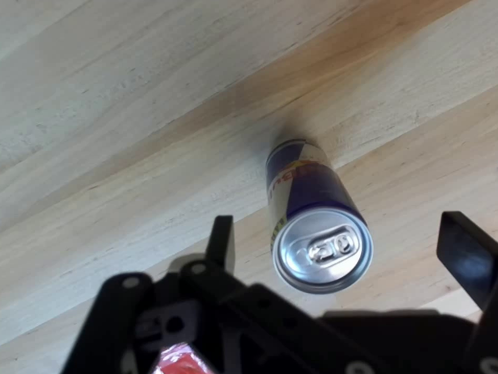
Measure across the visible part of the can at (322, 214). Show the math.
True span ≈ 4.4 cm
Edges: (271, 218), (359, 212)
Span in the image = sqrt((359 - 271)^2 + (218 - 212)^2) = 88 px
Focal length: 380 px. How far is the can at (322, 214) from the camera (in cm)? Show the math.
Distance = focal length * true span / span in the image = 380 * 4.4 / 88 = 19.0 cm
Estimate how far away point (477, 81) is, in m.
0.29
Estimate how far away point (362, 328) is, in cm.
9.4
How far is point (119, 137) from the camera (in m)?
0.30
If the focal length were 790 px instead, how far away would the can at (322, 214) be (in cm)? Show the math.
Distance = focal length * true span / span in the image = 790 * 4.4 / 88 = 39.5 cm
